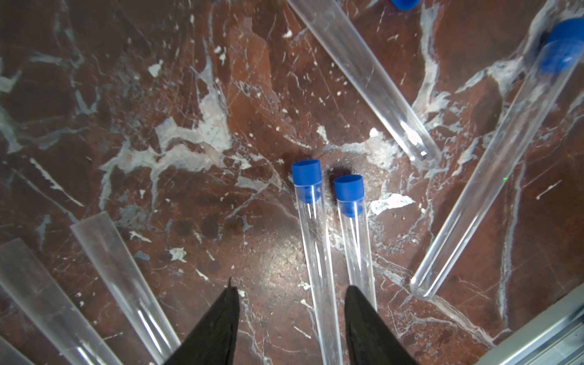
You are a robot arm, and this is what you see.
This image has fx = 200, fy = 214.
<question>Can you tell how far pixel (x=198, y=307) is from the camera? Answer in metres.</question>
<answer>0.132 metres</answer>
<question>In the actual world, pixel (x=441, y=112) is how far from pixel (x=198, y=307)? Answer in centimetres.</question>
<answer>18.5 centimetres</answer>
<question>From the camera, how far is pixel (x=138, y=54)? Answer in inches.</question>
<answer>3.9 inches</answer>
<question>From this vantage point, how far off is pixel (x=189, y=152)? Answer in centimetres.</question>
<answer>11.1 centimetres</answer>
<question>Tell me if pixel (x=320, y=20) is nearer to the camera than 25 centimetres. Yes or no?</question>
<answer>yes</answer>
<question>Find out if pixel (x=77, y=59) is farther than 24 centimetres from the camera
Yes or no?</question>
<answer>no</answer>
